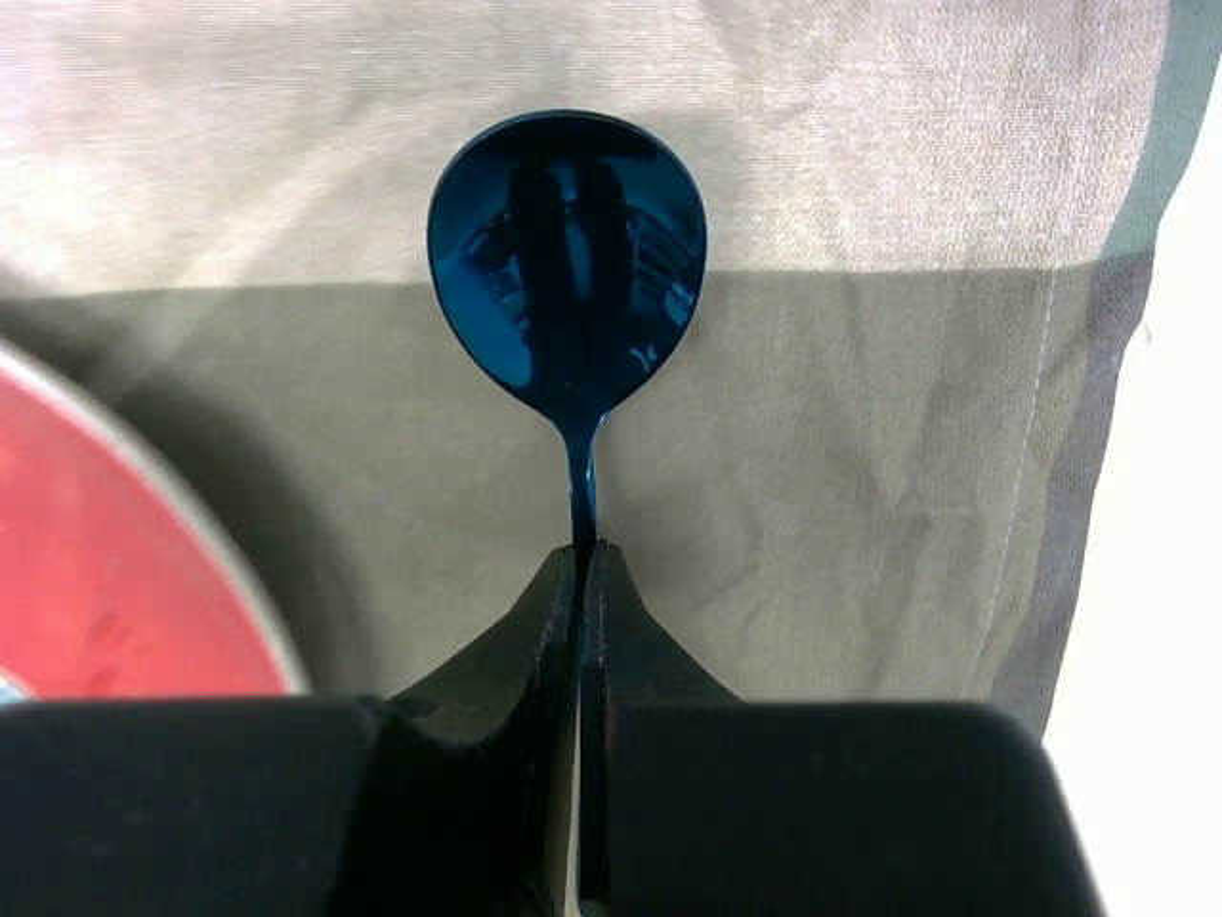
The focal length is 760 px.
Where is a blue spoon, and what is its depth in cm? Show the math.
Pixel: (568, 258)
Opposite edges: (486, 373), (705, 251)
Size in pixels = √((705 − 486)² + (373 − 251)²) = 251 px
True size ≈ 3.9 cm
Depth = focal length × true size ÷ size in pixels = 760 × 3.9 ÷ 251 = 11.8 cm
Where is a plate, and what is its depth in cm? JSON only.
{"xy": [115, 554], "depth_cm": 15.6}
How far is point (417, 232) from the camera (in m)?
0.13
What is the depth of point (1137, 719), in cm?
17.8
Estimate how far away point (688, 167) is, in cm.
12.5
